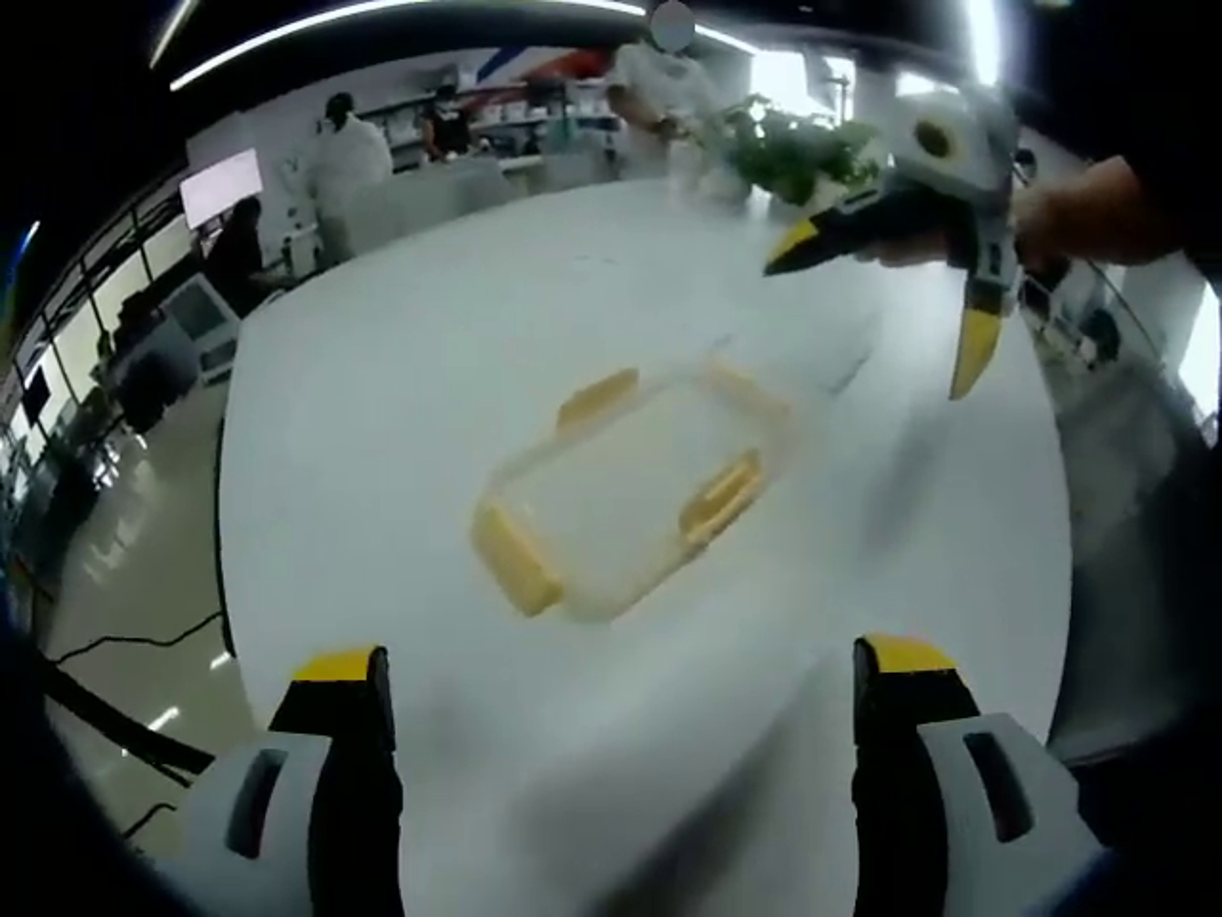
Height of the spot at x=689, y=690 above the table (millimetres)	0
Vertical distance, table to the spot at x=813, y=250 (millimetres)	107
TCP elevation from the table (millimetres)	49
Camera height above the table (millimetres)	174
